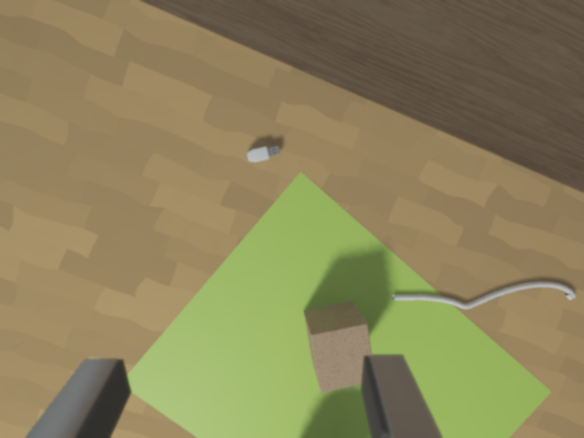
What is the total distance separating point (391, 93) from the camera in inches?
41.67

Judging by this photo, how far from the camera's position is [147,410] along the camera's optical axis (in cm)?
41.5

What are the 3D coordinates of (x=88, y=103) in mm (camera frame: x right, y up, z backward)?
(-199, 113, -367)

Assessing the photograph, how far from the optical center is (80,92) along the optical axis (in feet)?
1.20

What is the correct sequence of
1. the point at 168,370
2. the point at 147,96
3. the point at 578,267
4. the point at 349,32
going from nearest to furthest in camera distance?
the point at 147,96 → the point at 168,370 → the point at 578,267 → the point at 349,32

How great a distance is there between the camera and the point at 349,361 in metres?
0.36

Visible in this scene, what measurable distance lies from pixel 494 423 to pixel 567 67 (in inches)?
42.91

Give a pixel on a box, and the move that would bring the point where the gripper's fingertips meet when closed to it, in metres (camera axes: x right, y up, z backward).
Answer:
[338, 344], offset (0.057, -0.075, -0.250)

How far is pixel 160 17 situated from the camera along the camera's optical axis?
1.189 ft

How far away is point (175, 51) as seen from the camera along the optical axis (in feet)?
1.21

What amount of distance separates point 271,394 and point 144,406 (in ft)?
0.46

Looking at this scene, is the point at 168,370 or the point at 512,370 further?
the point at 512,370

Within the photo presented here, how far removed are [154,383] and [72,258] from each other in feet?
0.53

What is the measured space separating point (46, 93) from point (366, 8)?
0.91 metres

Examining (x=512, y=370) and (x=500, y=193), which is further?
(x=512, y=370)

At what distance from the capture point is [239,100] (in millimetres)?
379

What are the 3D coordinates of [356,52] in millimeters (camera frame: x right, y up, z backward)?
(177, 459, -1035)

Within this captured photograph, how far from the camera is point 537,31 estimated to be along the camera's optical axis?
1.07 meters

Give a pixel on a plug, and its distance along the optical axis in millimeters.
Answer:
[262,153], 377 millimeters
